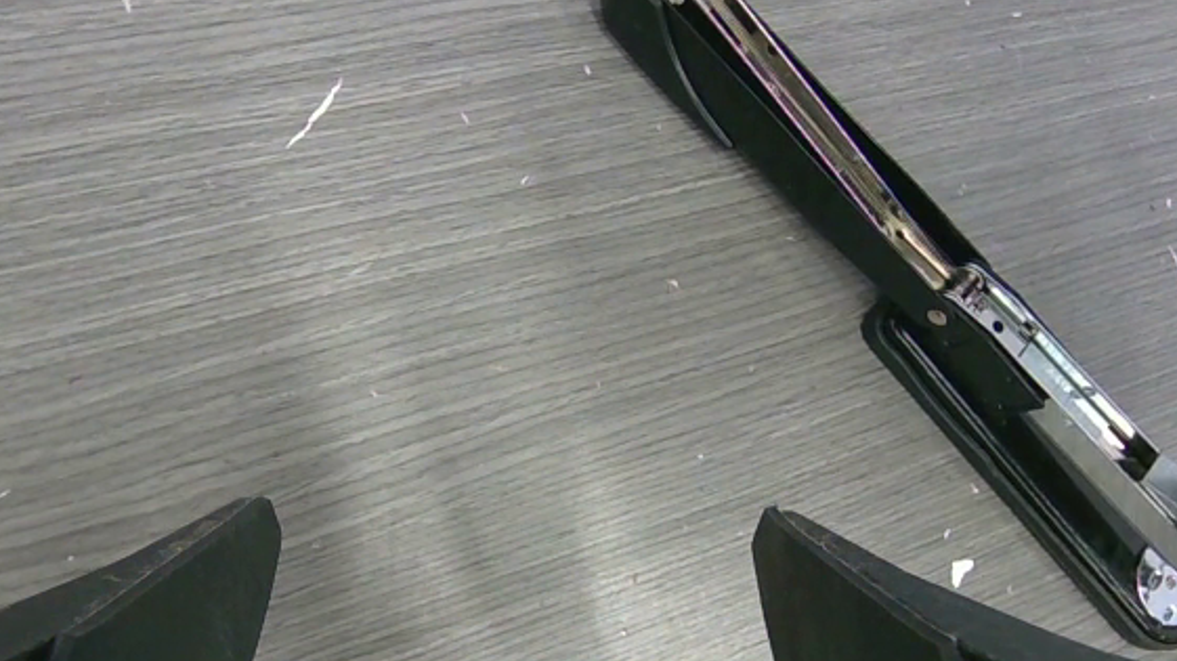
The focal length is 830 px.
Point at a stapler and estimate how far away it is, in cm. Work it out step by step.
Pixel: (1108, 506)
Edge pixels: (862, 325), (963, 236)
Size in the image = sqrt((963 - 862)^2 + (325 - 236)^2) = 135 px
Physical size ≈ 3.9 cm
Distance = focal length * physical size / size in the image = 830 * 3.9 / 135 = 24.0 cm
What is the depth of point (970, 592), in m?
0.26
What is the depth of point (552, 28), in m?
0.25
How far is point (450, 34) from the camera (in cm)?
24.1
